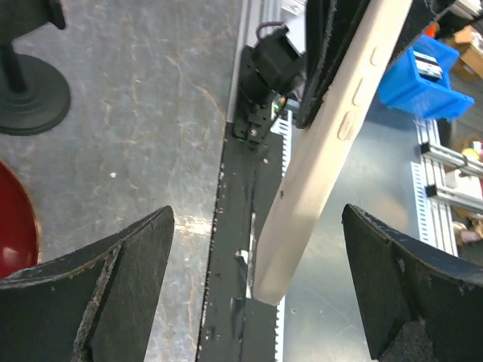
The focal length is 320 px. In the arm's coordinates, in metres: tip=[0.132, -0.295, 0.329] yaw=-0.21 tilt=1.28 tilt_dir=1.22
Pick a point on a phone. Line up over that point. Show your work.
Phone: at (325, 143)
Where the gripper would land: (258, 210)
Error right in the picture ≈ 0.010 m
Error up in the picture ≈ 0.017 m
Picture right, in the arm's axes = (cos(yaw), sin(yaw)) = (cos(-0.21), sin(-0.21)) = (0.978, -0.208)
Picture up, in the arm's axes = (-sin(yaw), cos(yaw)) = (0.208, 0.978)
Move = error right × picture right + error up × picture up = 0.010 × (0.978, -0.208) + 0.017 × (0.208, 0.978) = (0.013, 0.015) m
Goal = tip + move = (0.132, -0.295) + (0.013, 0.015) = (0.145, -0.280) m
Length of the move = √(0.013² + 0.015²) = 0.01985 m
Lined up already (within 0.02 m)? 0.01985 < 0.02, so yes
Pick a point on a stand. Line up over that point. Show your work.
Stand: at (34, 90)
Where the gripper would land: (258, 210)
Error right in the picture ≈ -0.183 m
Error up in the picture ≈ 0.206 m
Picture right, in the arm's axes = (cos(yaw), sin(yaw)) = (cos(-0.21), sin(-0.21)) = (0.978, -0.208)
Picture up, in the arm's axes = (-sin(yaw), cos(yaw)) = (0.208, 0.978)
Move = error right × picture right + error up × picture up = -0.183 × (0.978, -0.208) + 0.206 × (0.208, 0.978) = (-0.136, 0.240) m
Goal = tip + move = (0.132, -0.295) + (-0.136, 0.240) = (-0.004, -0.055) m
Length of the move = √((-0.136)² + 0.240²) = 0.276 m
Lined up already (within 0.02 m)? 0.276 ≥ 0.02, so no
